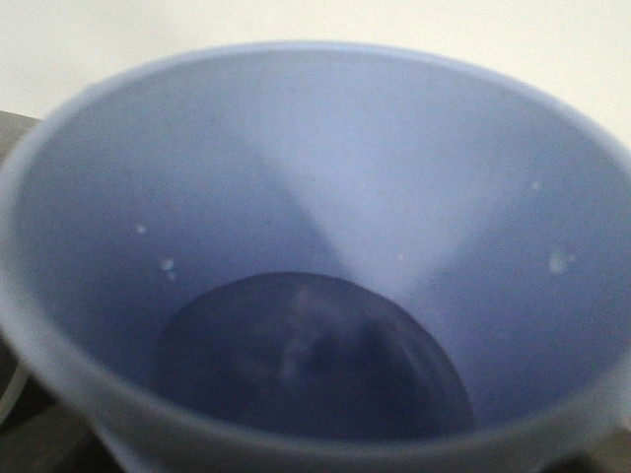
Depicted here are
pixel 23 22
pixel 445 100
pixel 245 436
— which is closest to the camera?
pixel 245 436

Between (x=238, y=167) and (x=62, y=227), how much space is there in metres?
0.031

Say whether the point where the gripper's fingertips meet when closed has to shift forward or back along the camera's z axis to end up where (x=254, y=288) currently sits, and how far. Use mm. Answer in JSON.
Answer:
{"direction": "back", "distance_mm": 17}

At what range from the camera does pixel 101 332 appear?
72mm

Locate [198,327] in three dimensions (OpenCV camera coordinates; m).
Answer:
(-0.021, 0.019, 0.090)

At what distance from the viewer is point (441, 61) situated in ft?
0.301

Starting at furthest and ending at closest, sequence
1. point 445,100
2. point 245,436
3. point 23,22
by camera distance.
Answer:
point 23,22, point 445,100, point 245,436

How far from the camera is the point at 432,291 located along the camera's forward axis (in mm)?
95

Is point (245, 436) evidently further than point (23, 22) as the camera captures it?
No

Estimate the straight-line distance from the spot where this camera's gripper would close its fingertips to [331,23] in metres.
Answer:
0.300

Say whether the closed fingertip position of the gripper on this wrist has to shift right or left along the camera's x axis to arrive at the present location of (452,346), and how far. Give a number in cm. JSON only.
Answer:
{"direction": "right", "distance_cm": 2.3}

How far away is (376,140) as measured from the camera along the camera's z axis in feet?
0.300

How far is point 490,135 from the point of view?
0.286 feet

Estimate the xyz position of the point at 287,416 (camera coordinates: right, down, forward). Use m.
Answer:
(-0.004, 0.034, 0.086)

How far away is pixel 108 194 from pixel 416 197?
54mm

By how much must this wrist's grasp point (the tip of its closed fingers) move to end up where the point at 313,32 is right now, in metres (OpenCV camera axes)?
(-0.003, -0.175, 0.245)

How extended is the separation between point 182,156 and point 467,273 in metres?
0.055

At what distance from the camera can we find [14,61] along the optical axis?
40.7 cm

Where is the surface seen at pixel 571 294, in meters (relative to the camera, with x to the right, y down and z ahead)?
(0.039, 0.010, 0.073)

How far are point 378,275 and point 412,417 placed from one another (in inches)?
1.28

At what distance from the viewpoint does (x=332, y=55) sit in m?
0.090

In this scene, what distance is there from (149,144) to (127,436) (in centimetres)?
4.4

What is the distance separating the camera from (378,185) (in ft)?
0.307

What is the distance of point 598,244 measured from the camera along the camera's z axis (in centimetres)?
7.2

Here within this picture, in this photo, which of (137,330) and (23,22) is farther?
(23,22)

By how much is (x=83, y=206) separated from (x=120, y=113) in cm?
1.6
